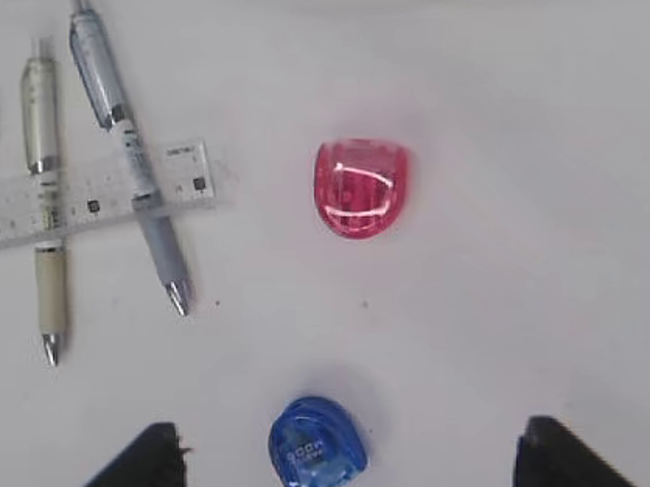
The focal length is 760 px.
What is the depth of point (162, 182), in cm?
34.0
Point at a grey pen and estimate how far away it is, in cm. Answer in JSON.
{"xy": [87, 35], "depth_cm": 33.3}
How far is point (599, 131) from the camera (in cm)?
30.5
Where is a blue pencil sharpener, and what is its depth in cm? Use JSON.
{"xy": [314, 444], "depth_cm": 32.7}
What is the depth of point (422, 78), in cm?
31.5
